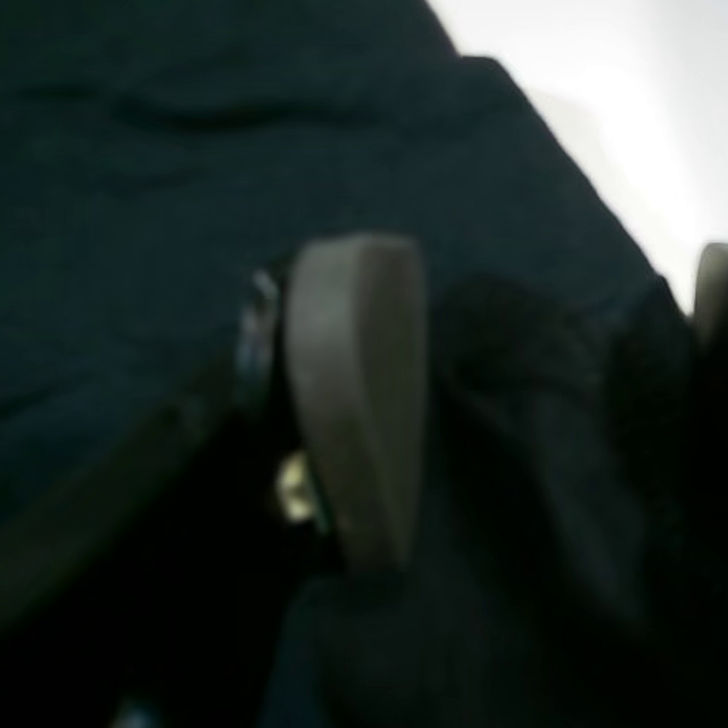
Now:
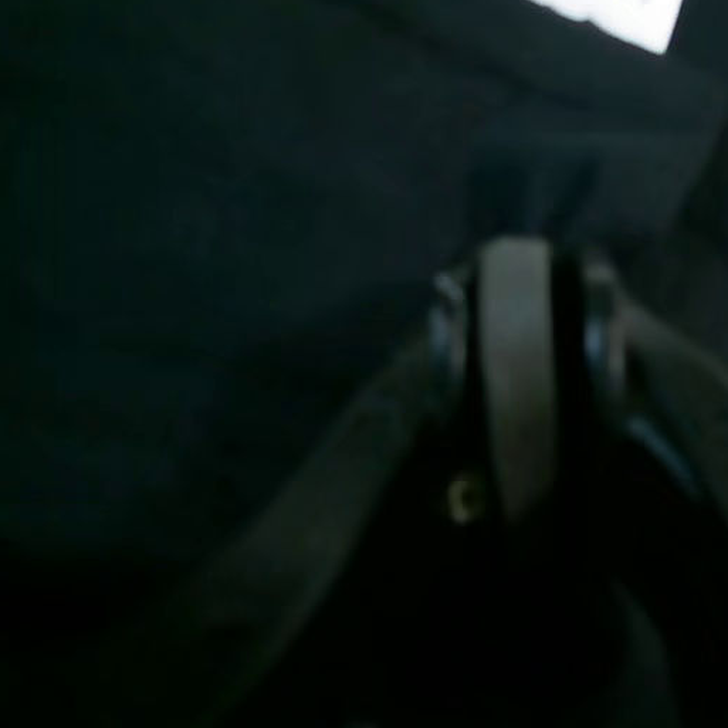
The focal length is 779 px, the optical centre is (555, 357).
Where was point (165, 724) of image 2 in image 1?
on the gripper
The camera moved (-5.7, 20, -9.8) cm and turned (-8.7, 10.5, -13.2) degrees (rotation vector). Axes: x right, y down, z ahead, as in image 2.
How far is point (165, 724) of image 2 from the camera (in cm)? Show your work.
Match in image 1: it moves with the camera, so can't triangulate
Depth by eye ≈ 4.9 cm
